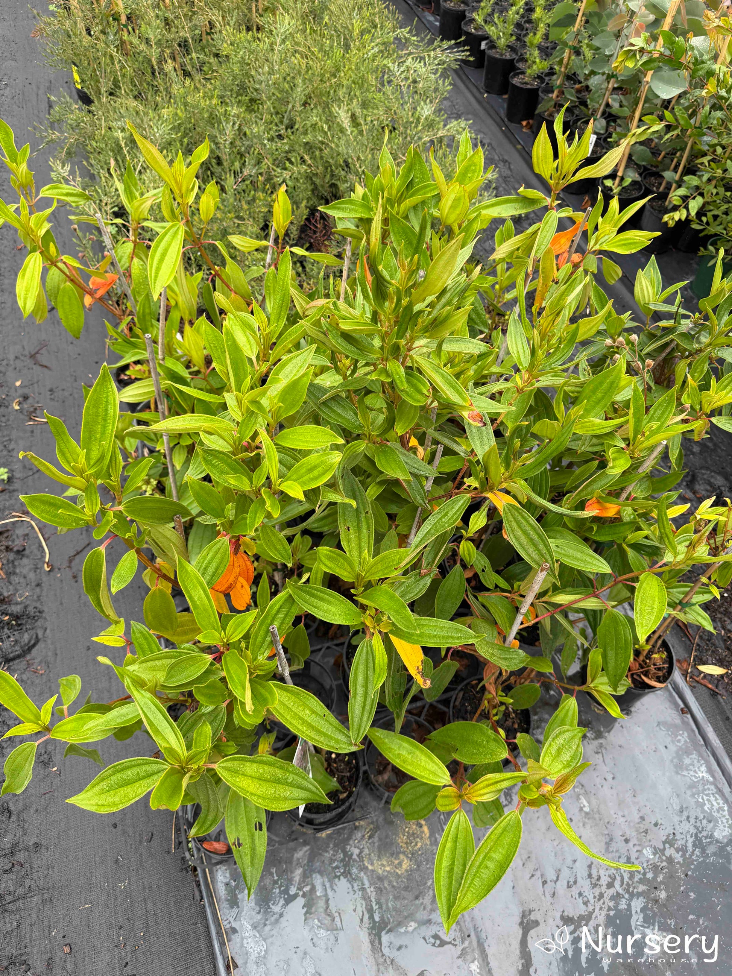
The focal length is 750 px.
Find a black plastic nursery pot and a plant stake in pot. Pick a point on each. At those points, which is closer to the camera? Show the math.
Black plastic nursery pot: pixel (640, 683), depth ≈ 103.2 cm
Plant stake in pot: pixel (302, 745), depth ≈ 76.5 cm
Depths: 76.5 < 103.2
Closer to the camera: plant stake in pot
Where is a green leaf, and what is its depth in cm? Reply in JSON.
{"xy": [452, 863], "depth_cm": 63.7}
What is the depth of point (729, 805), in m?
1.042
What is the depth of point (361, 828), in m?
1.021
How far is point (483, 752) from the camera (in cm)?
71.7
